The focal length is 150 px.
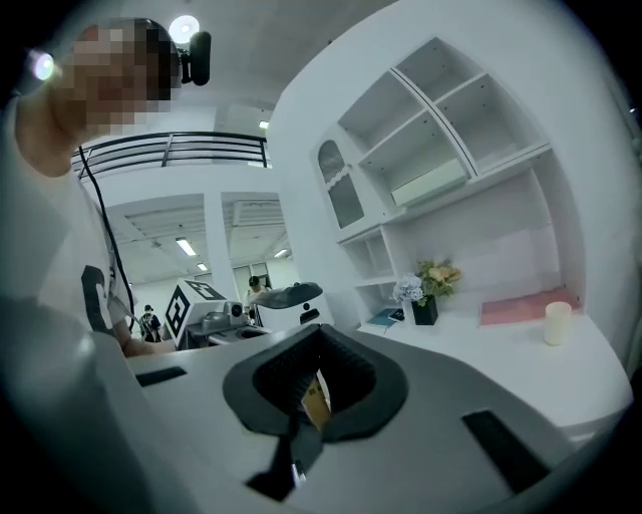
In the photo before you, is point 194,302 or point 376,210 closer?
point 194,302

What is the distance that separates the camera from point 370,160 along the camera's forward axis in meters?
0.65

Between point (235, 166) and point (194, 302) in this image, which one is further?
point (235, 166)

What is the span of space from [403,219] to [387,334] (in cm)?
54.6

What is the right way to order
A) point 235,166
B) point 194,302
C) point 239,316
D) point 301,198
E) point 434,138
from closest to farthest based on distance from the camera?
point 194,302, point 239,316, point 434,138, point 301,198, point 235,166

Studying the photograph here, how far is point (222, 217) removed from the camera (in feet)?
5.09

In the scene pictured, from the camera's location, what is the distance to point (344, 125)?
28.42 inches

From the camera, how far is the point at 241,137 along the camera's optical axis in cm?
207.5

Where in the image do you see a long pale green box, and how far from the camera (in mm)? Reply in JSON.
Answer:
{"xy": [428, 182], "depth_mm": 383}

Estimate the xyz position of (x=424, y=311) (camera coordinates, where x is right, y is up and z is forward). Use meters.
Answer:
(0.451, -0.258, 0.574)

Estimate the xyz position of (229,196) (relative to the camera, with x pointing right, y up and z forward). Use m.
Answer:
(-1.215, 0.742, 1.736)

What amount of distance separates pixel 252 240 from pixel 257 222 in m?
0.99

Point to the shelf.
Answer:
[506, 170]

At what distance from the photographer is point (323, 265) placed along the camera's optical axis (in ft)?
4.78

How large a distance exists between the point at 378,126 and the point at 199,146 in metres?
2.59

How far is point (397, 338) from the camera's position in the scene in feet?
1.84

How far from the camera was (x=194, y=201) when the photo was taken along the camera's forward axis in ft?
5.00

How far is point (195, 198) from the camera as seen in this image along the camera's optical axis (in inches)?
58.29

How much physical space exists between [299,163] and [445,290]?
1687 millimetres
